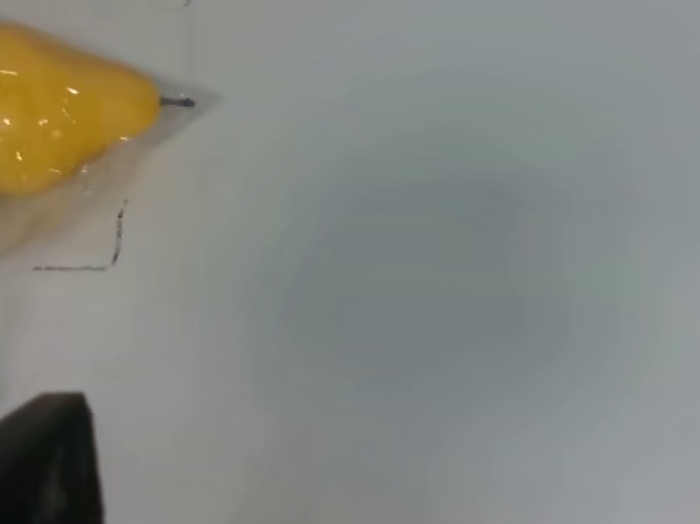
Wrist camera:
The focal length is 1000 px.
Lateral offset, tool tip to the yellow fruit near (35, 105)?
left: 16.9 centimetres
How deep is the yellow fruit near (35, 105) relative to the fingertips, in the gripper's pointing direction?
32.6 centimetres
